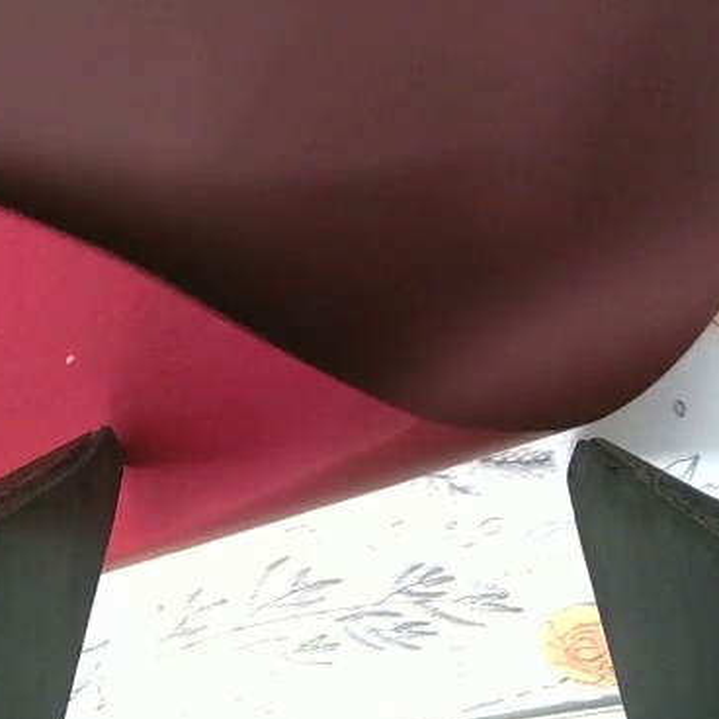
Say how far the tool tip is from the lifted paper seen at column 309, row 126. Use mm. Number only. 61
